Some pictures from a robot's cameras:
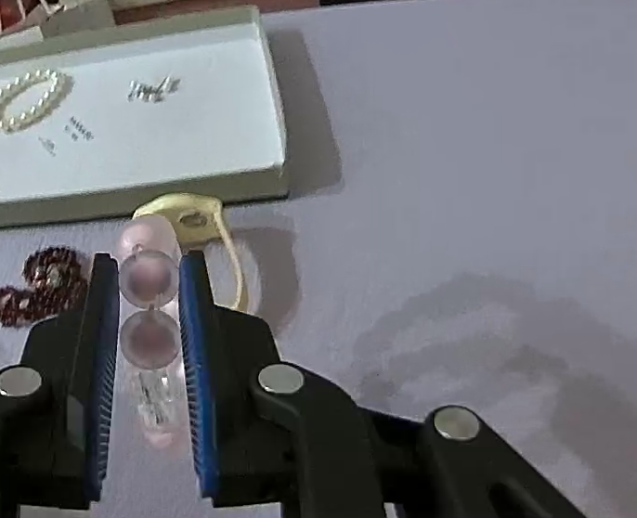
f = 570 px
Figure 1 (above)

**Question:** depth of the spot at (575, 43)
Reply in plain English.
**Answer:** Relative to the camera, the spot at (575, 43) sits at a depth of 42.4 cm.

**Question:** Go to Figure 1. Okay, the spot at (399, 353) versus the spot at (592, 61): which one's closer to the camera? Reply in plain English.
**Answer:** The spot at (399, 353) and the spot at (592, 61) differ in depth, and the closer of them is the spot at (399, 353).

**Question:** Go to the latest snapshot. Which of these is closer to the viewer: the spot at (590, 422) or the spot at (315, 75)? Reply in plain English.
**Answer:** Looking at the spot at (590, 422) and the spot at (315, 75), what sits nearer the lens is the spot at (590, 422).

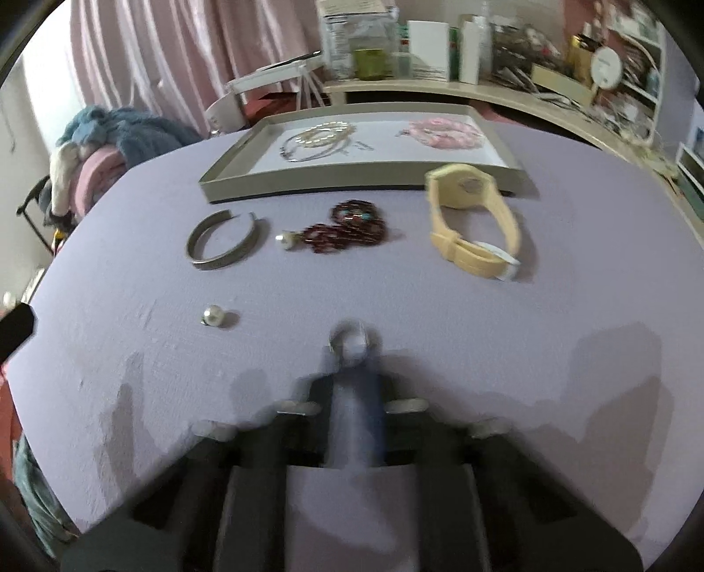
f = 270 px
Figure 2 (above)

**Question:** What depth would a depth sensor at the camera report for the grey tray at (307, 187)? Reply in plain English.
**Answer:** The grey tray at (307, 187) lies at roughly 22.3 cm from the camera.

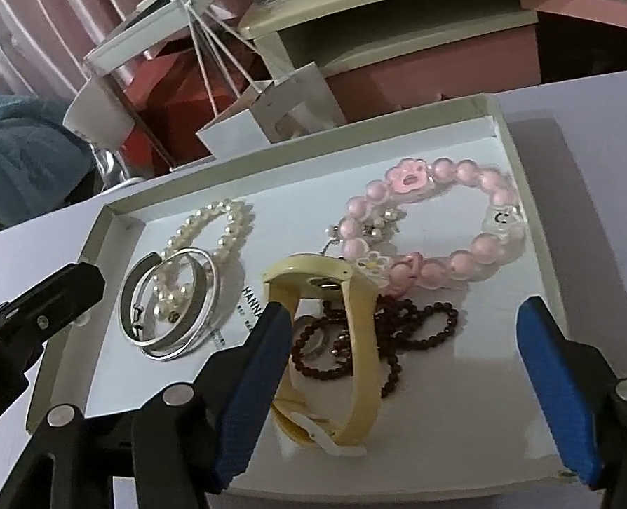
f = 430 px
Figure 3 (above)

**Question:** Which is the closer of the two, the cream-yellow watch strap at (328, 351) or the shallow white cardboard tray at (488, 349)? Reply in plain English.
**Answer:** In the depth comparison of the cream-yellow watch strap at (328, 351) and the shallow white cardboard tray at (488, 349), the closer one is the shallow white cardboard tray.

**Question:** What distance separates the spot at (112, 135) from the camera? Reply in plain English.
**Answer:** The camera's distance to the spot at (112, 135) comes out to 61.5 cm.

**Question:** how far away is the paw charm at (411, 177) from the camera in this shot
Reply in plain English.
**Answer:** The paw charm at (411, 177) is at a depth of 21.9 cm.

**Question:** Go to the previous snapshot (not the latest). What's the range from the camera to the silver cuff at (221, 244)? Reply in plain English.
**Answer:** The silver cuff at (221, 244) appears at a camera distance of 20.3 cm.

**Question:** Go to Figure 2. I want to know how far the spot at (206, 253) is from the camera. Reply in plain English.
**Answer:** The distance from the camera to the spot at (206, 253) is 20.0 cm.

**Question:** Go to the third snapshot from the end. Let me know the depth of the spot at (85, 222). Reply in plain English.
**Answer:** The spot at (85, 222) has a depth from the camera of 32.2 cm.

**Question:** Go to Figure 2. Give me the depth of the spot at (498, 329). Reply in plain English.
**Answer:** The spot at (498, 329) lies at roughly 13.1 cm from the camera.

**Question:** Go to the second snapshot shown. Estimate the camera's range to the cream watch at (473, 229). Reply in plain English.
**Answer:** Along the camera's viewing axis, the cream watch at (473, 229) is 17.8 cm out.

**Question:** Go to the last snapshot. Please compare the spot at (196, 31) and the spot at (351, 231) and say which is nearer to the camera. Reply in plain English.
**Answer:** Depth-wise, of the spot at (196, 31) and the spot at (351, 231), the nearer is the spot at (351, 231).

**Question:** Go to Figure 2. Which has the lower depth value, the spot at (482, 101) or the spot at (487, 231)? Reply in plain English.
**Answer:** Between the spot at (482, 101) and the spot at (487, 231), the one closer to the camera is the spot at (487, 231).

